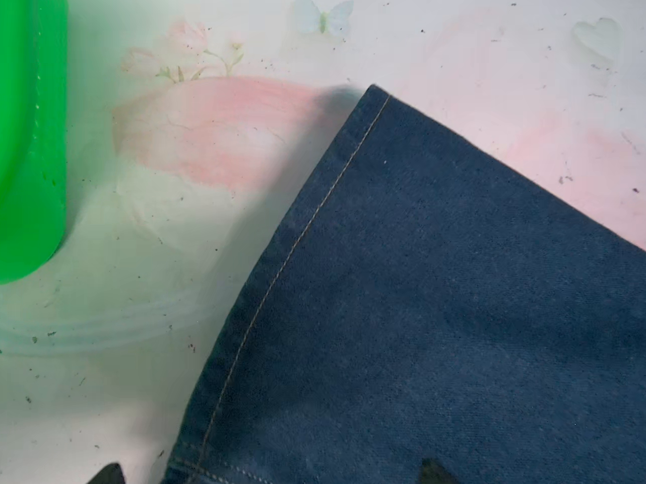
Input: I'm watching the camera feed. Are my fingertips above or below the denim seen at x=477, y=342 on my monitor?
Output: below
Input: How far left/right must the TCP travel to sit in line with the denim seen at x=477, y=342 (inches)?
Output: 4.0 in to the right
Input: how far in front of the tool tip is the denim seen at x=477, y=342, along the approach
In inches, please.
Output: 2.8 in
